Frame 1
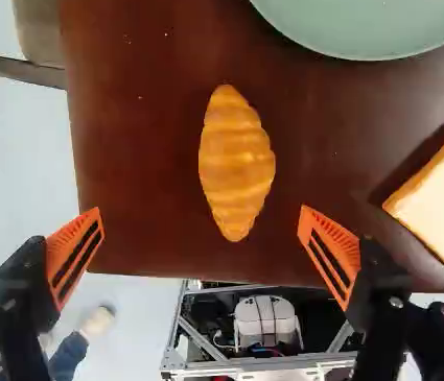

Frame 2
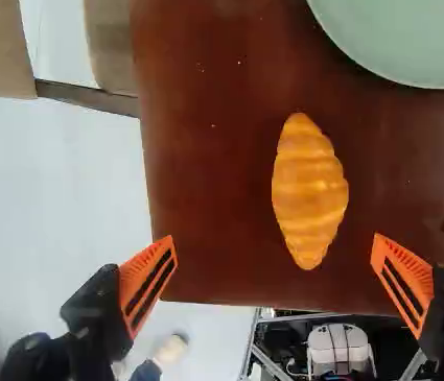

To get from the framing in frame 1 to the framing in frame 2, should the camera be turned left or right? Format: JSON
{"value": "left"}
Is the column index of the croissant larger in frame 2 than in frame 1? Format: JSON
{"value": "yes"}
